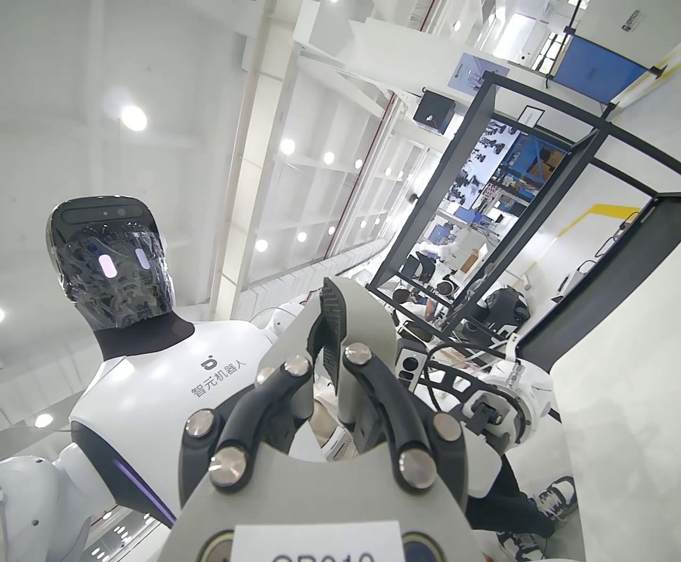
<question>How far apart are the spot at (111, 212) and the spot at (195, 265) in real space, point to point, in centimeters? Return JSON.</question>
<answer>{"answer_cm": 359.7}</answer>
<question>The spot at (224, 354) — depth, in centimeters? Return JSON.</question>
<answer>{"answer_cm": 35.2}</answer>
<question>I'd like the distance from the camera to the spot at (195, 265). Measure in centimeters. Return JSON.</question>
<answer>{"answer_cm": 358.4}</answer>
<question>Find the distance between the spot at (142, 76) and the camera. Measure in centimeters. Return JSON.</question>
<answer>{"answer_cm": 214.6}</answer>
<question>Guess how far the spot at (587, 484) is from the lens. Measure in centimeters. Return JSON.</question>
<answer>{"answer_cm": 26.2}</answer>
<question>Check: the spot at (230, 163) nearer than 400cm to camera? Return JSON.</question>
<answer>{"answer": true}</answer>
